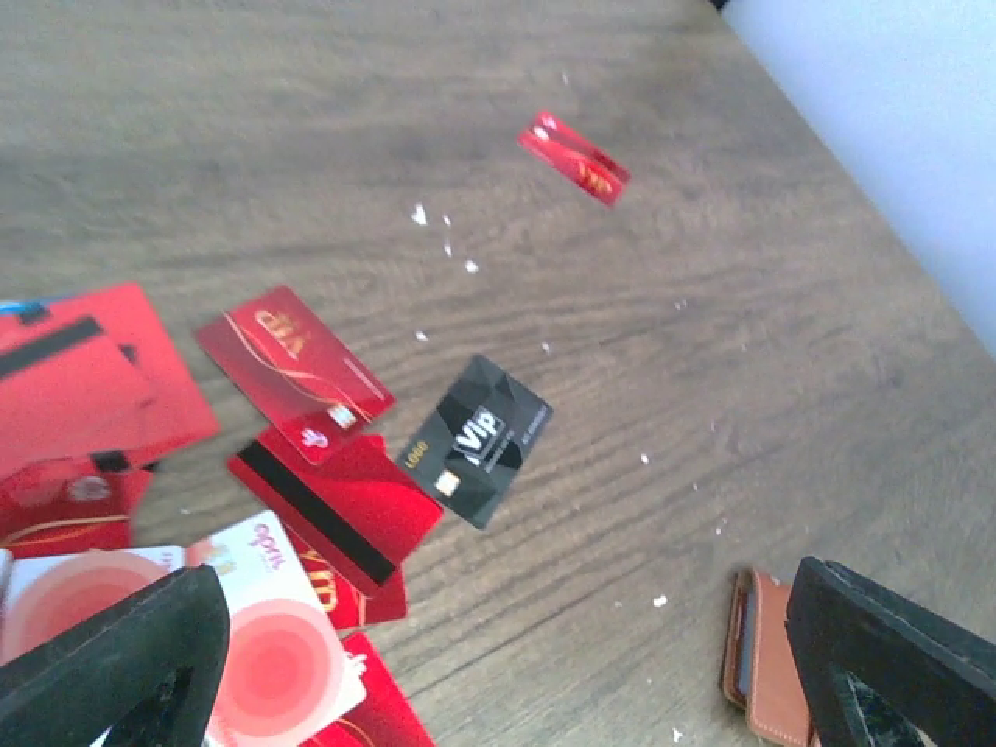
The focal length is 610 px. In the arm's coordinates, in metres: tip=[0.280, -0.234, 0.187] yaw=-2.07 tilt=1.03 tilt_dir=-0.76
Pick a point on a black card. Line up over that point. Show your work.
Black card: at (464, 455)
Going straight down, the gripper lands at: (332, 687)
Error right in the image ≈ 0.051 m
Error up in the image ≈ 0.107 m
Image right, in the arm's axes = (cos(yaw), sin(yaw)) = (cos(-2.07), sin(-2.07)) = (-0.479, -0.878)
Image up, in the arm's axes = (-sin(yaw), cos(yaw)) = (0.878, -0.479)
Move = error right · image right + error up · image up = 0.051 · (-0.479, -0.878) + 0.107 · (0.878, -0.479) = (0.070, -0.096) m
New position = tip + move = (0.280, -0.234) + (0.070, -0.096) = (0.350, -0.330) m
Distance to move = √(0.070² + (-0.096)²) = 0.119 m
Lined up already (within 0.02 m)? 0.119 ≥ 0.02, so no
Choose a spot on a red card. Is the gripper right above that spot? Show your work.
Red card: at (274, 349)
Going straight down, the gripper lands at: (332, 687)
Error right in the image ≈ -0.047 m
Error up in the image ≈ 0.145 m
Image right, in the arm's axes = (cos(yaw), sin(yaw)) = (cos(-2.07), sin(-2.07)) = (-0.479, -0.878)
Image up, in the arm's axes = (-sin(yaw), cos(yaw)) = (0.878, -0.479)
Move = error right · image right + error up · image up = -0.047 · (-0.479, -0.878) + 0.145 · (0.878, -0.479) = (0.150, -0.028) m
New position = tip + move = (0.280, -0.234) + (0.150, -0.028) = (0.430, -0.262) m
Distance to move = √(0.150² + (-0.028)²) = 0.153 m
Lined up (within 0.02 m)? 0.153 ≥ 0.02, so no
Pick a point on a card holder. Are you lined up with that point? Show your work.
Card holder: at (763, 685)
Going straight down, the gripper lands at: (332, 687)
Error right in the image ≈ 0.204 m
Error up in the image ≈ 0.004 m
Image right, in the arm's axes = (cos(yaw), sin(yaw)) = (cos(-2.07), sin(-2.07)) = (-0.479, -0.878)
Image up, in the arm's axes = (-sin(yaw), cos(yaw)) = (0.878, -0.479)
Move = error right · image right + error up · image up = 0.204 · (-0.479, -0.878) + 0.004 · (0.878, -0.479) = (-0.094, -0.181) m
New position = tip + move = (0.280, -0.234) + (-0.094, -0.181) = (0.186, -0.415) m
Distance to move = √((-0.094)² + (-0.181)²) = 0.204 m
Lined up (within 0.02 m)? 0.204 ≥ 0.02, so no
